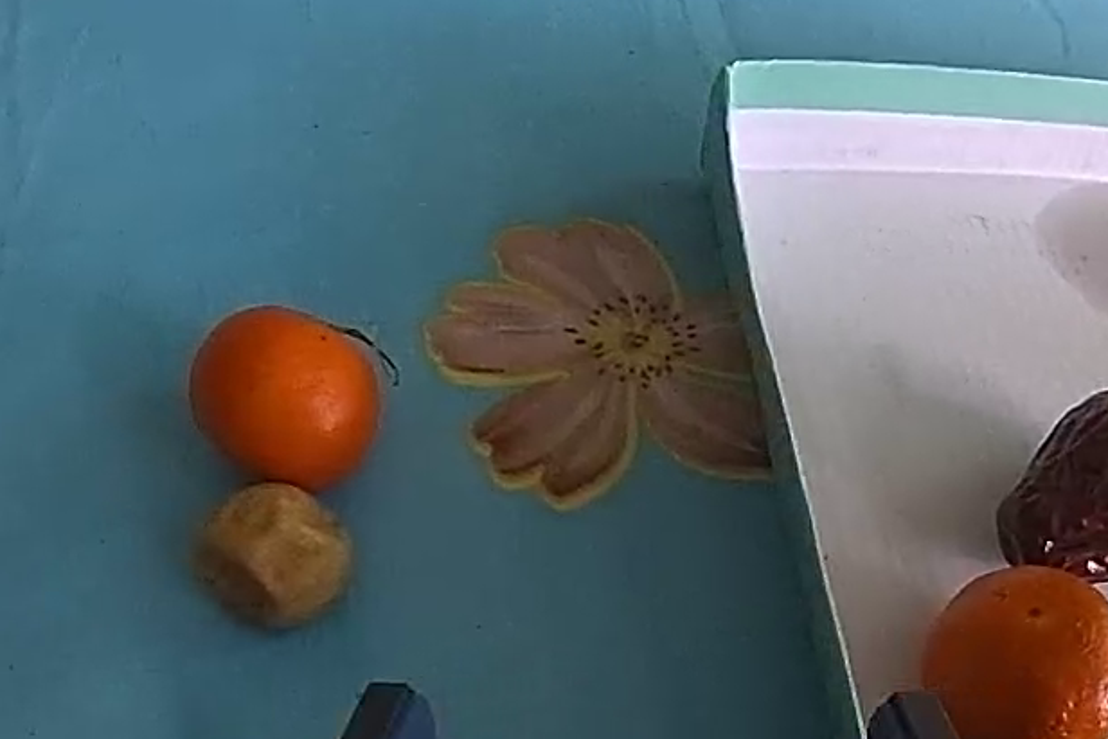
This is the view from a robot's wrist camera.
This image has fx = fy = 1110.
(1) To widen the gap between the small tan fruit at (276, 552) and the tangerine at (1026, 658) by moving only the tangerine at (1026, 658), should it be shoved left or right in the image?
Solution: right
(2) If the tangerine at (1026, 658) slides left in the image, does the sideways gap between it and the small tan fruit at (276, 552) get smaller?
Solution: yes
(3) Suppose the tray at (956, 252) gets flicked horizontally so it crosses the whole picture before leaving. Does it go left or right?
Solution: left
